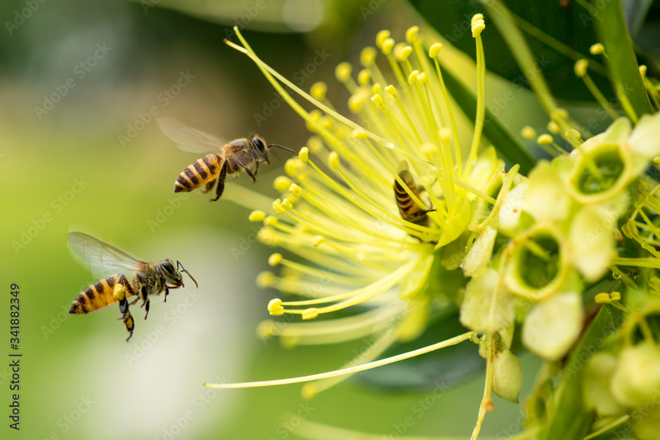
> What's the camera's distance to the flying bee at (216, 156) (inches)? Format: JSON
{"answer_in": 3.5}
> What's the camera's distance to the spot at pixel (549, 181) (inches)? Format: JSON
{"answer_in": 2.3}
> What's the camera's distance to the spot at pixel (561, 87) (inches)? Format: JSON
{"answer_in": 3.2}
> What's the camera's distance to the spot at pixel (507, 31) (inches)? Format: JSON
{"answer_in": 3.1}
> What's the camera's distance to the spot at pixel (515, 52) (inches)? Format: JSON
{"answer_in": 3.1}
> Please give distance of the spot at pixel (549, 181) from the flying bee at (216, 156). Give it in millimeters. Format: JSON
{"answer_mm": 40}
